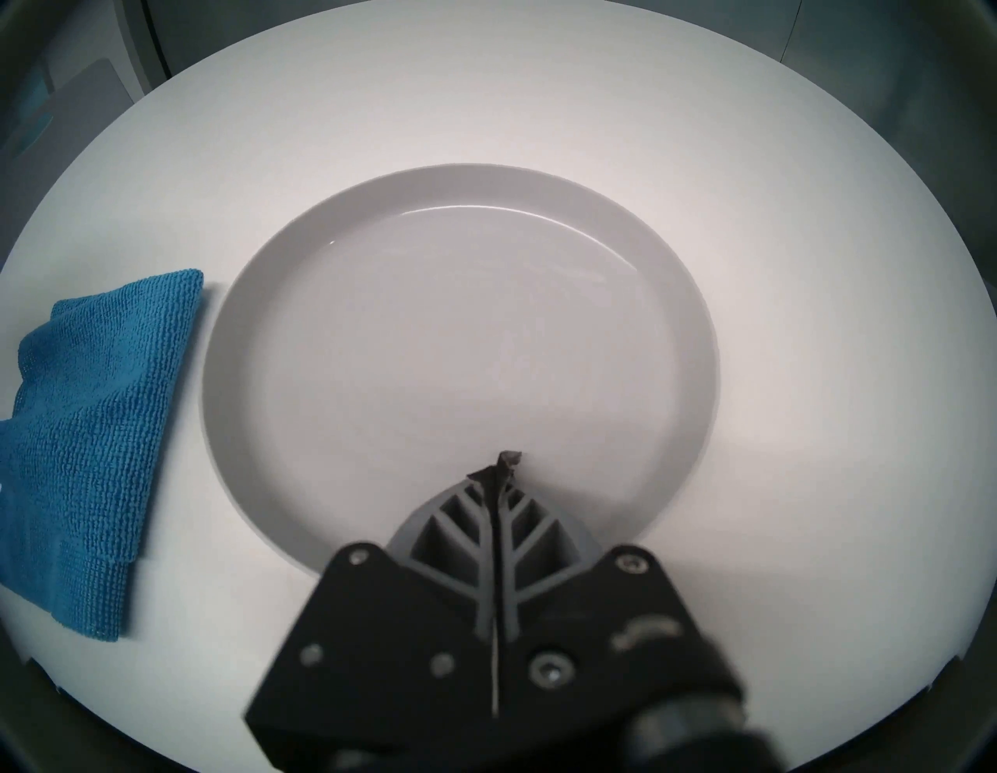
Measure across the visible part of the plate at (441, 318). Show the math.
True size ~ 19.6 cm
Edges: (202, 385), (714, 337)
Size in the image = sqrt((714 - 202)**2 + (385 - 337)**2) = 514 px
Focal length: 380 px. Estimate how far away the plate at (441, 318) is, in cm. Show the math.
Depth = focal length * true size / size in the image = 380 * 19.6 / 514 = 14.5 cm
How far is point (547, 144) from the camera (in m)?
0.226
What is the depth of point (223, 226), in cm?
19.1
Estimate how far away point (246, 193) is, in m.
0.206
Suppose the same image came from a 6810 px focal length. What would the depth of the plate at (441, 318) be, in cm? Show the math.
Depth = focal length * true size / size in the image = 6810 * 19.6 / 514 = 259.7 cm
